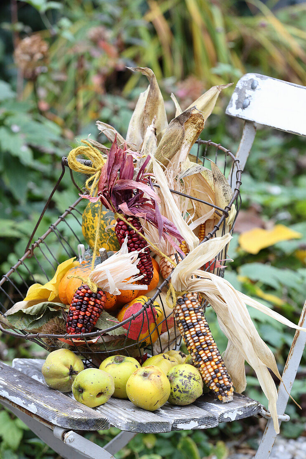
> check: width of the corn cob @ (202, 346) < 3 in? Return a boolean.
true
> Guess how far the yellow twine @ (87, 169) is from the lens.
40.2 in
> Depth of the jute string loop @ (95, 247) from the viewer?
38.0 in
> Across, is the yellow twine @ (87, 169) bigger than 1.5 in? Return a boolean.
true
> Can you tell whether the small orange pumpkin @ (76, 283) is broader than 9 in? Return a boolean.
false
